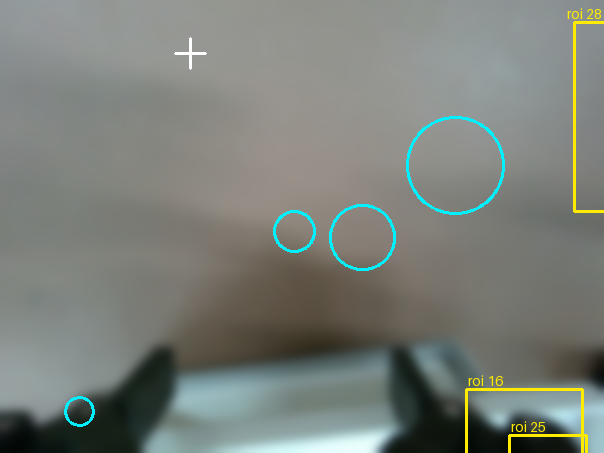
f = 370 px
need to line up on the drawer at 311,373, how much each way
Right by 16mm; down by 68mm
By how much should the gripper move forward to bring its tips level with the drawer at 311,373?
133mm
